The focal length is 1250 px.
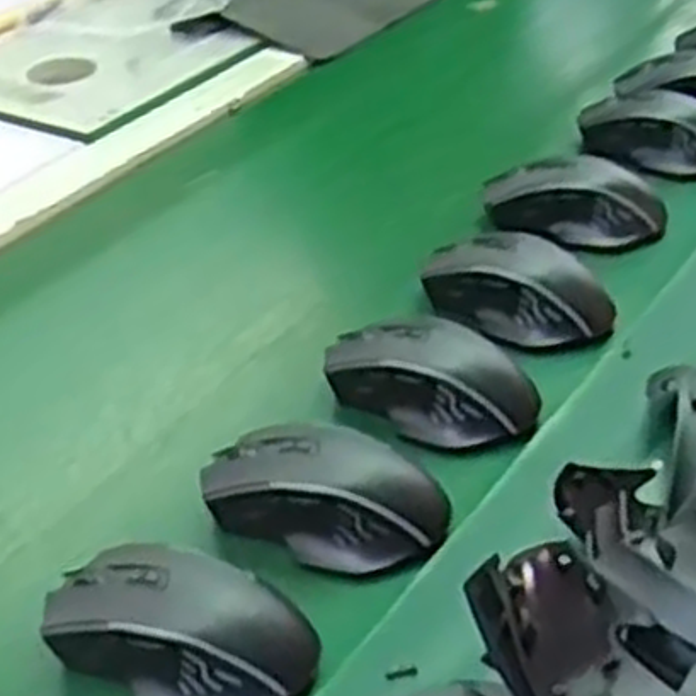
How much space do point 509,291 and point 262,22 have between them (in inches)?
20.73

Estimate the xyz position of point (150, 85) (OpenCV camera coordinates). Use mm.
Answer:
(-163, -217, 1056)

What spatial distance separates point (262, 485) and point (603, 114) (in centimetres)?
47.5

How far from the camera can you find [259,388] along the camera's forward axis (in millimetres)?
695

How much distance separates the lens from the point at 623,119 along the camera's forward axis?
0.883 metres

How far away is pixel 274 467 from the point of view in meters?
0.575

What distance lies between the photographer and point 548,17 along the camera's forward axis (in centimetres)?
150.7

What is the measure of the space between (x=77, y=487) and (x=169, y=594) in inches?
5.59

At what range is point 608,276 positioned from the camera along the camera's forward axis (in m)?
0.822

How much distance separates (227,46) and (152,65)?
0.066 metres

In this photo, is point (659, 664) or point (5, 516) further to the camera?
point (5, 516)

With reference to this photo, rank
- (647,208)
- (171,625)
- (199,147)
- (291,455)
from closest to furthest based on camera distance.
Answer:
(171,625) → (291,455) → (647,208) → (199,147)

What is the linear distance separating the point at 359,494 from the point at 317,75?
0.588 meters

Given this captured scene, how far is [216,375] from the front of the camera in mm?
710

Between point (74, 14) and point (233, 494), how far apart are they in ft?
2.407

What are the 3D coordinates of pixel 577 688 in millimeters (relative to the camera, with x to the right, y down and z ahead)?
(81, 120, 436)

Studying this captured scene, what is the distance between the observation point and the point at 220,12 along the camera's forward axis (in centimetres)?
110.4

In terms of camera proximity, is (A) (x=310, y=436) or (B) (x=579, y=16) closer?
(A) (x=310, y=436)

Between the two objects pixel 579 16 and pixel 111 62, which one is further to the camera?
pixel 579 16

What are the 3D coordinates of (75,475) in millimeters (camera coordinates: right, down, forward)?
(-140, 66, 651)

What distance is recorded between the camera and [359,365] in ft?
2.177

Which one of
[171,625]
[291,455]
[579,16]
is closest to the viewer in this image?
[171,625]

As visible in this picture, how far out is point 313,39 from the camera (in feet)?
3.629
